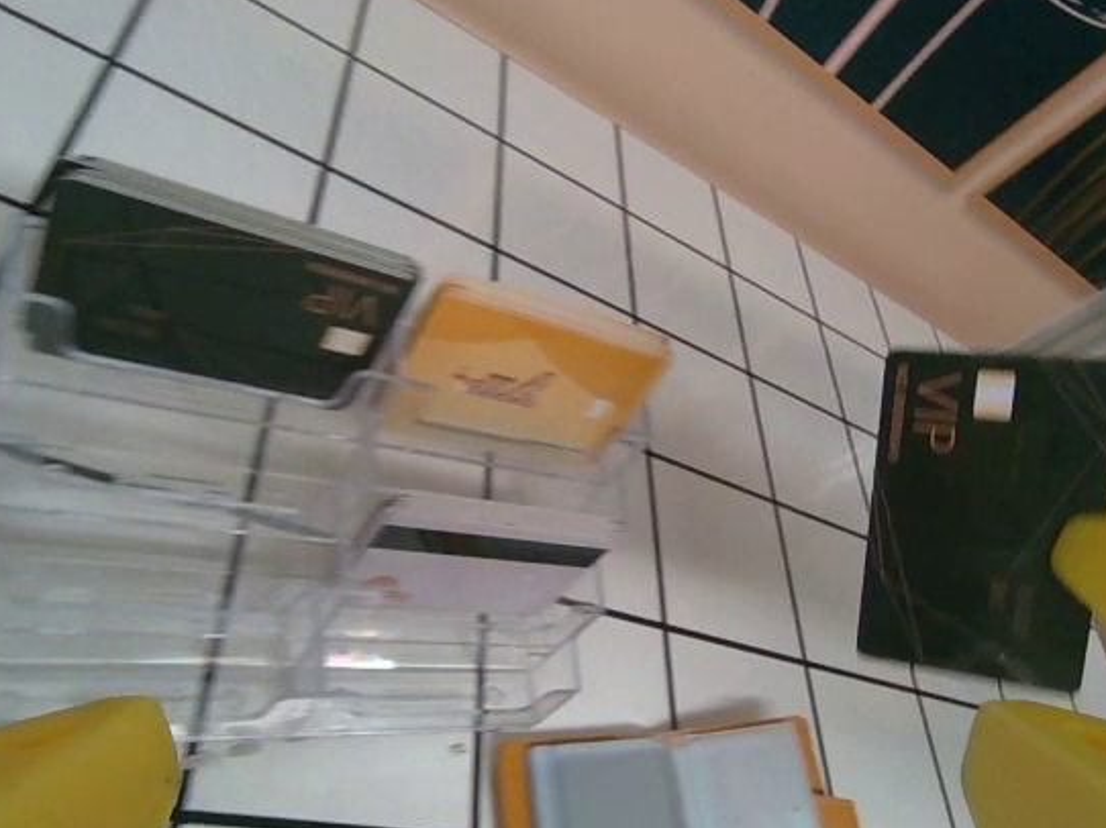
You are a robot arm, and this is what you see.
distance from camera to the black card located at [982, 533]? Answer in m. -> I'd estimate 0.20 meters.
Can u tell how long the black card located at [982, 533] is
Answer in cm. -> Roughly 8 centimeters.
